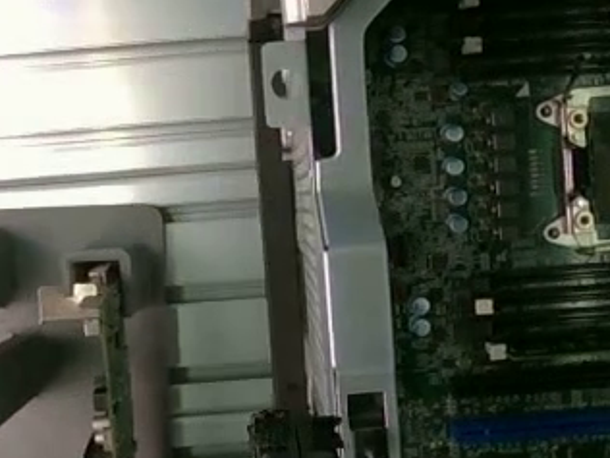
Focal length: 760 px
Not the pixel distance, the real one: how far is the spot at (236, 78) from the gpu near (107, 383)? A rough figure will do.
160 millimetres
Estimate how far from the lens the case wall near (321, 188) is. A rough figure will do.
218 millimetres
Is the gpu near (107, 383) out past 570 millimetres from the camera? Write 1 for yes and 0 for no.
0
